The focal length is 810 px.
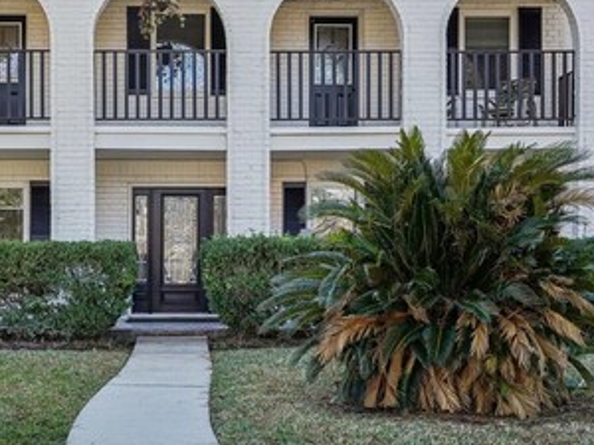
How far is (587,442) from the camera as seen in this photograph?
556 cm

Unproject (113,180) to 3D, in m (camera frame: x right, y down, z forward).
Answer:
(-3.26, -0.74, 14.13)

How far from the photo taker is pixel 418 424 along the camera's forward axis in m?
5.94

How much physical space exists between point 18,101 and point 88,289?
14.2 ft

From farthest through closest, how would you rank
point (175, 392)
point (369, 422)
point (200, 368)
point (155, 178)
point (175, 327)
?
point (155, 178), point (175, 327), point (200, 368), point (175, 392), point (369, 422)

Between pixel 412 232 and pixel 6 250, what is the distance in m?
5.91

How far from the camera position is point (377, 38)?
14657 millimetres

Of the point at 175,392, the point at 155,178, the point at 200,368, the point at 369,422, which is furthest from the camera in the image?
the point at 155,178

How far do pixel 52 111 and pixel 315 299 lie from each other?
7385mm

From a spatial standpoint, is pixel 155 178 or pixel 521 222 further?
pixel 155 178

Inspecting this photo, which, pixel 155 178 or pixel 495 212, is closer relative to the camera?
pixel 495 212

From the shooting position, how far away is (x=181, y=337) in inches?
443

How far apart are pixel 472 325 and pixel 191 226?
8796mm

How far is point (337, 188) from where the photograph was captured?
14598 millimetres

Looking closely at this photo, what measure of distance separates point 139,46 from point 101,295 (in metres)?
5.54

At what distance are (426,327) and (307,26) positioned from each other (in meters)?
9.43

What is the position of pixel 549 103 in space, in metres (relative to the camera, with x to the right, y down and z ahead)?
(4.16, -1.99, 14.24)

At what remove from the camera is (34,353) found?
30.4 feet

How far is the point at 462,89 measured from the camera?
43.7ft

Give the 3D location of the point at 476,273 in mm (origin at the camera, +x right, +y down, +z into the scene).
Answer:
(1342, 392, 6420)

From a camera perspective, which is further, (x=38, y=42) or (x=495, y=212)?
(x=38, y=42)

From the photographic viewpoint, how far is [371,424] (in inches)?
231

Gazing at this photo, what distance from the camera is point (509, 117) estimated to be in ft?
44.5
